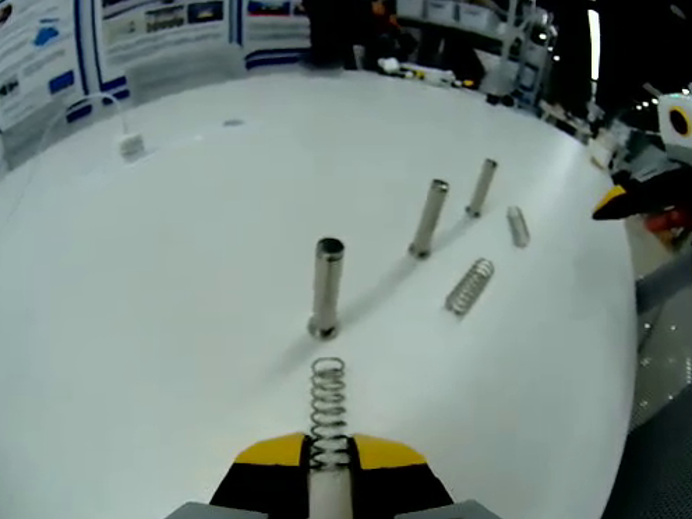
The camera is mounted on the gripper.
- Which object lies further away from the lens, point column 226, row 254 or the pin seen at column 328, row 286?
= point column 226, row 254
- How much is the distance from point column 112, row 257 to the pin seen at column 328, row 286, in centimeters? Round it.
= 19
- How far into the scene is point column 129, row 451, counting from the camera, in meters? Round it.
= 0.09
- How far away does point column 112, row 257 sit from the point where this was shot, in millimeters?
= 182
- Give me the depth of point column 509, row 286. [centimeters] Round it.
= 20
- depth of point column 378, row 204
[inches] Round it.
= 10
